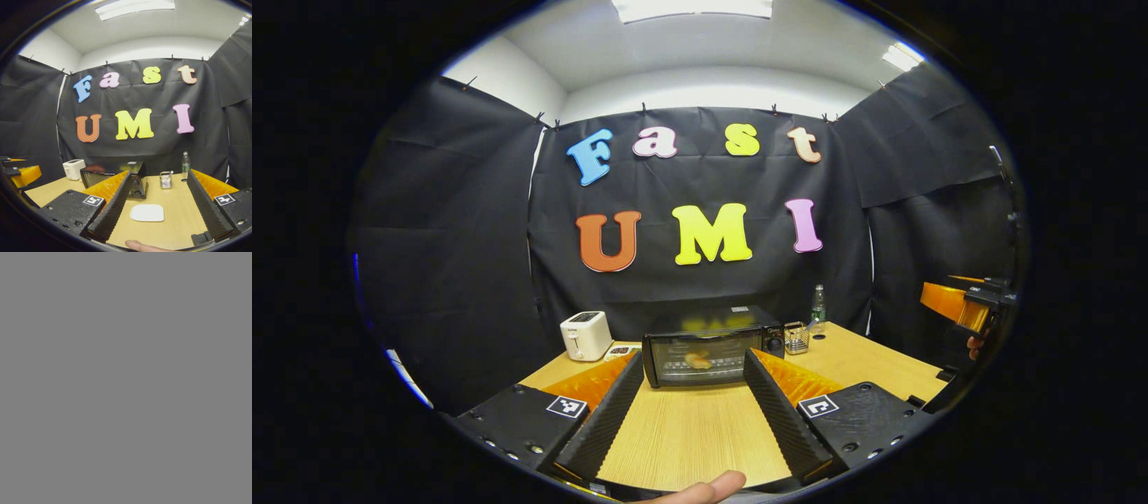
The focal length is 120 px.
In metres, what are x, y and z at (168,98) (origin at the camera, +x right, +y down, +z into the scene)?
(0.387, -0.296, 0.984)

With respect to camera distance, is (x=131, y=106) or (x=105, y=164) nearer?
(x=105, y=164)

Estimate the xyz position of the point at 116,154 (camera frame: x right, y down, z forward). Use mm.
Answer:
(-95, 289, 1012)

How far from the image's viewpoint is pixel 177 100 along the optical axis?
0.961 m

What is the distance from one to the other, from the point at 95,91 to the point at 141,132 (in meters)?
0.739

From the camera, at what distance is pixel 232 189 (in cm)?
5.3

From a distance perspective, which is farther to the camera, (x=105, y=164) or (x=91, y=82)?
(x=91, y=82)

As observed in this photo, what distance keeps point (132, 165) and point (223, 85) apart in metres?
1.129

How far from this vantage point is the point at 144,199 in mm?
455

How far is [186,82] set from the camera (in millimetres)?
961

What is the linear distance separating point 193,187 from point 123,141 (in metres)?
0.934

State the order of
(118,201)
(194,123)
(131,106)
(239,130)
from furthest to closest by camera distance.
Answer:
(131,106), (194,123), (239,130), (118,201)

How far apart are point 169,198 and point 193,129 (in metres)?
0.701

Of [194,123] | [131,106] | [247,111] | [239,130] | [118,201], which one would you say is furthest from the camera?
[131,106]

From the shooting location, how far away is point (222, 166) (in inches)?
27.10

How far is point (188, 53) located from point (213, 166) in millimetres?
1624

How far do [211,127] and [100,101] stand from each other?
3.751 ft

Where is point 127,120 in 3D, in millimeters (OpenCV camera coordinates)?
(10, -57, 1051)

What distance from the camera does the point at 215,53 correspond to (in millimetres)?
711

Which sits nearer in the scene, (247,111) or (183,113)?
(247,111)

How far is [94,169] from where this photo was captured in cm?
55.5

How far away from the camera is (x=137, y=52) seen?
1250 millimetres

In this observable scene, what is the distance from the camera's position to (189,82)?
951mm
